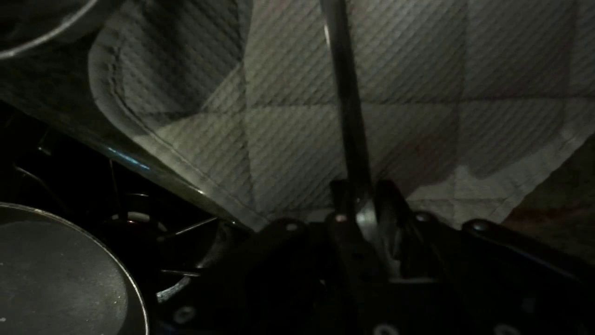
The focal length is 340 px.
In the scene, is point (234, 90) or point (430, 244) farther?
point (234, 90)

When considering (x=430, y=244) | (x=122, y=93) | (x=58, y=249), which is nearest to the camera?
(x=430, y=244)

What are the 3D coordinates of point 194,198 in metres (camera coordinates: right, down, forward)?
(-0.054, 0.015, 0.173)

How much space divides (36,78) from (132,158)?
0.165ft

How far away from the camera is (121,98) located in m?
0.143

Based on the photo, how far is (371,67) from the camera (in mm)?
151

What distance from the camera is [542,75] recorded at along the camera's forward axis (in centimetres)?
15.9

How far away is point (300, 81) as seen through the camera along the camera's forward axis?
0.495ft

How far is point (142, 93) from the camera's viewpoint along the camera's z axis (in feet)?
0.472

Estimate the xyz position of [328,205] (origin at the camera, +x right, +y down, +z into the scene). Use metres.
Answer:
(0.014, 0.018, 0.170)

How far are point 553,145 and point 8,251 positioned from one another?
1.286ft

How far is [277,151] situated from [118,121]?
0.069 meters

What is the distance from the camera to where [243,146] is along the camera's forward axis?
0.157 m

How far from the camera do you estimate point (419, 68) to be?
0.152m

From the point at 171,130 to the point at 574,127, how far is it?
0.193 m

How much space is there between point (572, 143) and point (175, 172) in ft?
0.643

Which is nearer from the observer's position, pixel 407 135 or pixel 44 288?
pixel 407 135

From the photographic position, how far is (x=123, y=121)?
0.474ft

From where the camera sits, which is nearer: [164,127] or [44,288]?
[164,127]

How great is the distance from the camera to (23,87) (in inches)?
5.85

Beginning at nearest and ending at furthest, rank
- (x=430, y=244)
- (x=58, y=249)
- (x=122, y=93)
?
(x=430, y=244) < (x=122, y=93) < (x=58, y=249)

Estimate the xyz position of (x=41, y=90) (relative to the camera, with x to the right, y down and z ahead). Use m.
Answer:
(-0.113, -0.035, 0.150)

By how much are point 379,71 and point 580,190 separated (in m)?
0.139
